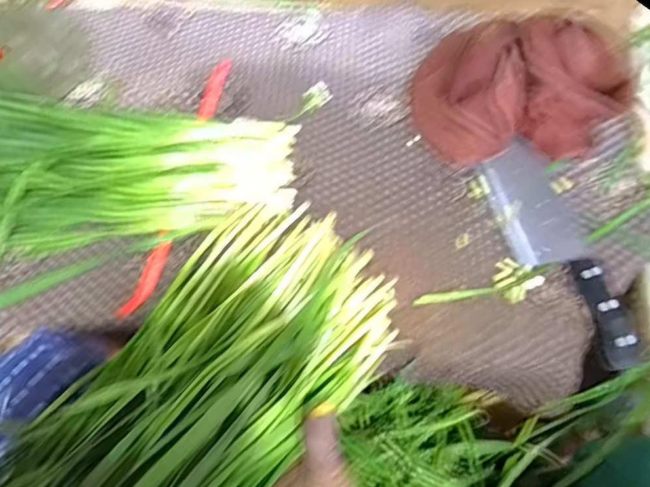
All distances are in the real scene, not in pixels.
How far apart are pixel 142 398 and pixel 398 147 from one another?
1.110 ft

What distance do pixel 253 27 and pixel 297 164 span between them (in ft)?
0.75

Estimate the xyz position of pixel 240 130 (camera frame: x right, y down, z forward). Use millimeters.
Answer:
(-86, -116, 485)

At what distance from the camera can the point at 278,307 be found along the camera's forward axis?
0.34 meters

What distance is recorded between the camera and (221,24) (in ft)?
1.97

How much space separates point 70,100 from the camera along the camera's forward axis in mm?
548

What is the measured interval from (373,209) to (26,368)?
317mm

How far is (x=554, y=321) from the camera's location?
405 mm

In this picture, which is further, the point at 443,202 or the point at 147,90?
the point at 147,90

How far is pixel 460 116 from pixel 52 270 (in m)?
0.42

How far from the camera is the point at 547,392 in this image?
0.43 metres

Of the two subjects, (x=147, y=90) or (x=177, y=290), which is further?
(x=147, y=90)

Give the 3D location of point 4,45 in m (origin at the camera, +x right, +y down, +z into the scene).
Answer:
(-0.387, -0.239, 0.577)

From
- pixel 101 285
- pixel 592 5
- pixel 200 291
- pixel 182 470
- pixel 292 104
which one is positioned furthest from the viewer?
pixel 592 5

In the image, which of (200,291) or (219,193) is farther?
(219,193)

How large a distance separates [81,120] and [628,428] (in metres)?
0.58

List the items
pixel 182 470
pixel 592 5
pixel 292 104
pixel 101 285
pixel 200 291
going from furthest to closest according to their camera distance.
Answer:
1. pixel 592 5
2. pixel 292 104
3. pixel 101 285
4. pixel 200 291
5. pixel 182 470

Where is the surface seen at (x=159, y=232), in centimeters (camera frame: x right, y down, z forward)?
(-15.5, -1.1, 44.8)

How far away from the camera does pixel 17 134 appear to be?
47.9 cm

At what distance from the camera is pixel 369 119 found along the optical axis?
518 millimetres

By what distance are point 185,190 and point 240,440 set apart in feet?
0.79

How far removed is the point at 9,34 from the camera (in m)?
0.59

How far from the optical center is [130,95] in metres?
0.55
